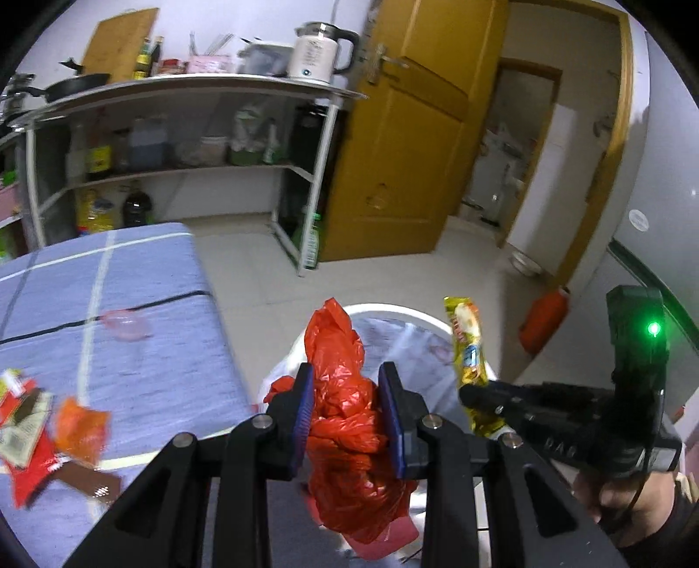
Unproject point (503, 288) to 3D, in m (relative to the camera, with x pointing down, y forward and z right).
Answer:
(-0.074, 1.486, 1.001)

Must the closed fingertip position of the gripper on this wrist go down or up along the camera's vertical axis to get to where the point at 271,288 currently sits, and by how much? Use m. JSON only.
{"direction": "up", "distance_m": 0.078}

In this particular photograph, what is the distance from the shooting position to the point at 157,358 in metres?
0.18

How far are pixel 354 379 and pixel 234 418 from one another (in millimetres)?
105

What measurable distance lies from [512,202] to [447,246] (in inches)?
82.40

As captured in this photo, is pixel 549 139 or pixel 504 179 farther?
pixel 504 179

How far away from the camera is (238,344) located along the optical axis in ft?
2.42

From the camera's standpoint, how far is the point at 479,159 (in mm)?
2453

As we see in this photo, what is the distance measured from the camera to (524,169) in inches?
108.01

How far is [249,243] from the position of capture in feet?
3.90

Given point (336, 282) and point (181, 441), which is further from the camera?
point (336, 282)

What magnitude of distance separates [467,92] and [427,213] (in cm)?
72.4

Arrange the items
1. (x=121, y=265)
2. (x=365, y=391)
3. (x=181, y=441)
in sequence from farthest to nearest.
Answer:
1. (x=121, y=265)
2. (x=365, y=391)
3. (x=181, y=441)

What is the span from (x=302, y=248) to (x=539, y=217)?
2082 mm

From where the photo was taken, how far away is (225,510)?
0.133ft

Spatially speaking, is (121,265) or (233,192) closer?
(121,265)

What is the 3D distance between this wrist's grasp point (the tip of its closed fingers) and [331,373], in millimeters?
12

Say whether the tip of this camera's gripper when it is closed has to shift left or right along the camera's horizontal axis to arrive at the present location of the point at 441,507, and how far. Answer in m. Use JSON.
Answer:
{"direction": "right", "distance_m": 0.022}

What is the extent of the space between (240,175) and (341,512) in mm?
1304

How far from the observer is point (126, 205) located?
75.5cm

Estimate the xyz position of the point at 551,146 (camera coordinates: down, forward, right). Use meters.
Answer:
(-1.303, 1.486, 1.750)

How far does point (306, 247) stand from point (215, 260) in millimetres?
399

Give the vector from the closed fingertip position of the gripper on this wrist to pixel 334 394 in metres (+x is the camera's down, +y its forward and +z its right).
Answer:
(0.005, -0.023, -0.004)

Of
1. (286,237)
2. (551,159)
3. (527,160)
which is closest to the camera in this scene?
(286,237)

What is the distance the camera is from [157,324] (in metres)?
0.21

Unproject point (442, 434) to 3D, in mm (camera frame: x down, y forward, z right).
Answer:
(40, 69, 29)

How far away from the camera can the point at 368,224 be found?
46.85 inches
